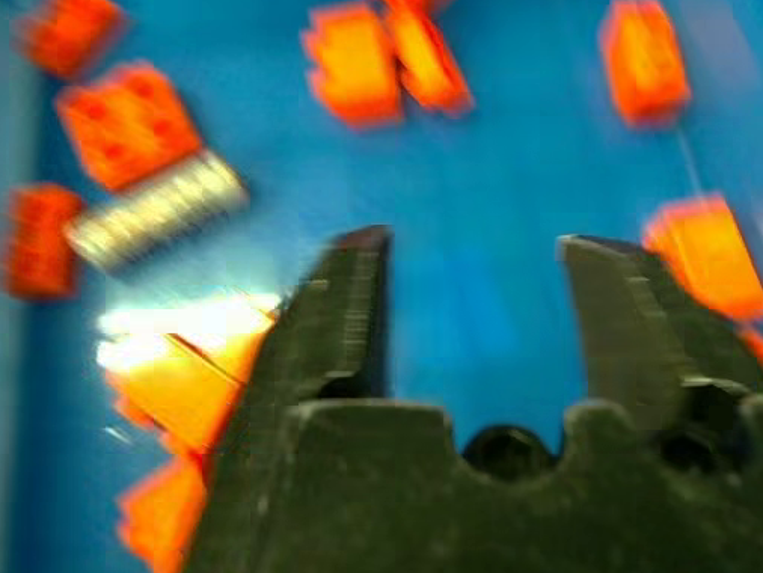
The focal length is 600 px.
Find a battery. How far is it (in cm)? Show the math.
Location: (157, 207)
Opposite edges: (74, 251), (236, 172)
Apparent span = √((236 - 74)² + (251 - 172)²) = 180 px
True span ≈ 5.4 cm
Depth = focal length · true span / apparent span = 600 · 5.4 / 180 = 18.0 cm
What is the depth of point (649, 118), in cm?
20.2
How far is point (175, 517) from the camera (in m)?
0.151
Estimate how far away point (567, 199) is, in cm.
19.6
